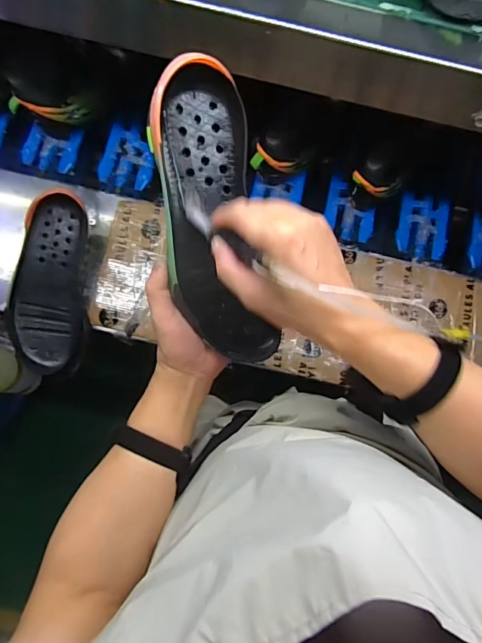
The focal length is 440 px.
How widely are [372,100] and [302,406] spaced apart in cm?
67.7

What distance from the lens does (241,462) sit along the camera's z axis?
381mm

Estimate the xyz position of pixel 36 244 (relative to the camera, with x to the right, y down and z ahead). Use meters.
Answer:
(-0.313, -0.119, 0.704)

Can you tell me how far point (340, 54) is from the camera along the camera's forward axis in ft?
2.61

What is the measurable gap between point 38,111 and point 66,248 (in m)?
0.26

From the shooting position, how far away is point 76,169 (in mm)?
856

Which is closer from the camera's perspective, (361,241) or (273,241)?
(273,241)

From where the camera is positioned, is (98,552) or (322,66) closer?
(98,552)

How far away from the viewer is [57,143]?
85.6 centimetres

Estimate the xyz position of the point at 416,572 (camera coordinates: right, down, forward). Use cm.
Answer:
(8.2, 11.6, 19.7)

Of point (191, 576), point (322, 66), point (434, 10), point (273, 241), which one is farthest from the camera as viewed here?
point (322, 66)

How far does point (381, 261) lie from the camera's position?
77.4 centimetres

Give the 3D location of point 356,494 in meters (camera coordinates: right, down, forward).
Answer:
(0.066, 0.098, 0.243)

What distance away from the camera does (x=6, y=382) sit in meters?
0.77

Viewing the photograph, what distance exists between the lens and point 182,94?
0.41 m

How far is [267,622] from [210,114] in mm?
400

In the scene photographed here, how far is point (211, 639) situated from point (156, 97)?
0.39m

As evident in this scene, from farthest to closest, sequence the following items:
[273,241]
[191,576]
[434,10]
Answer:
[434,10] → [273,241] → [191,576]

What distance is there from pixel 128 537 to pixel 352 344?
27.3cm

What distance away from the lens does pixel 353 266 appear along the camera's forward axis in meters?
0.77

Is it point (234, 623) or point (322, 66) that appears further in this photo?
point (322, 66)

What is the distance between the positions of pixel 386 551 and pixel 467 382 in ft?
0.60

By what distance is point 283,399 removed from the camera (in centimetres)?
47.3
